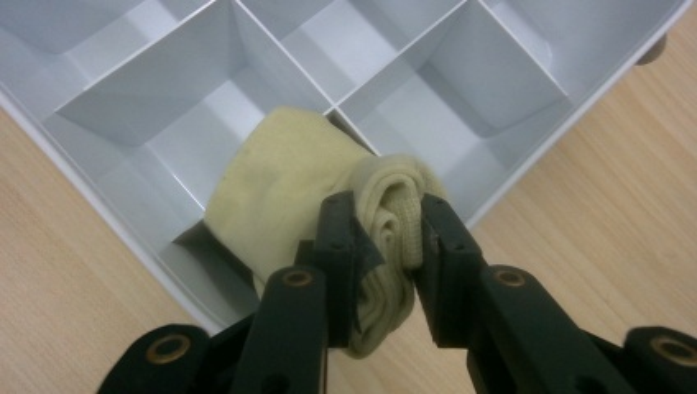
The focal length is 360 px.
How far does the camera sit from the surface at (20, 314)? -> It's about 6.5 in away.
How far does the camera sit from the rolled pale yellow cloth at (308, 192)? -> It's about 4.5 in away.
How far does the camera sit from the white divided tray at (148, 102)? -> It's about 6.0 in away.
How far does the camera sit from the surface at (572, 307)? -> It's about 7.8 in away.
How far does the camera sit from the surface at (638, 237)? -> It's about 8.2 in away.
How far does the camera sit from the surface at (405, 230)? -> It's about 3.7 in away.
